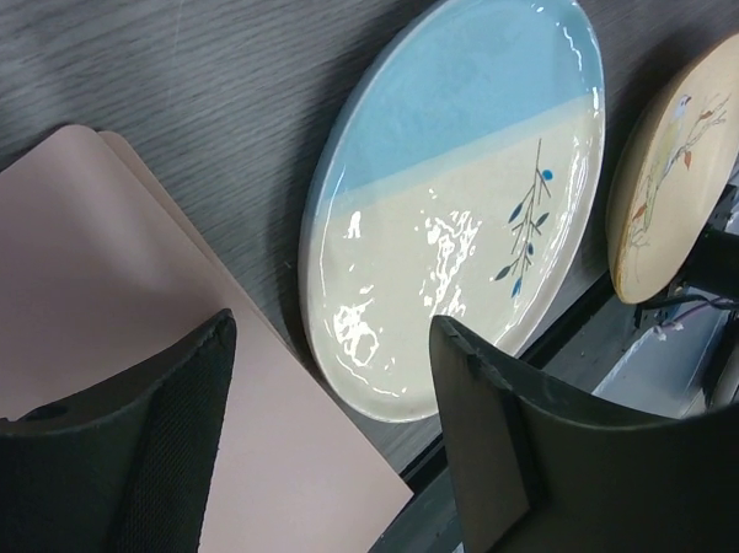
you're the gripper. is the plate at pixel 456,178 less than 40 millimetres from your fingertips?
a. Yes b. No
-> b. No
